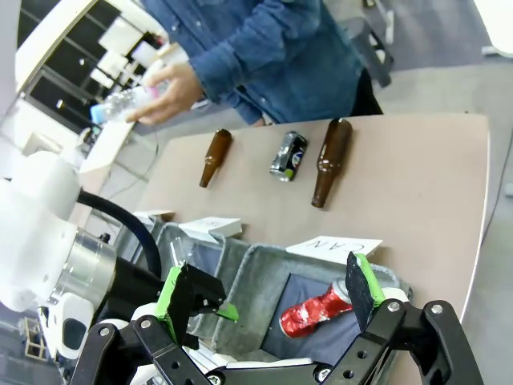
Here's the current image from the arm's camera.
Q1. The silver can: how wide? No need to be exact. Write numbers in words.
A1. Fifty-four millimetres

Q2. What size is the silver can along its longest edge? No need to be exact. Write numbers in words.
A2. One hundred thirteen millimetres

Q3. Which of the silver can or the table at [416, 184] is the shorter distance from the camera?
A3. The table

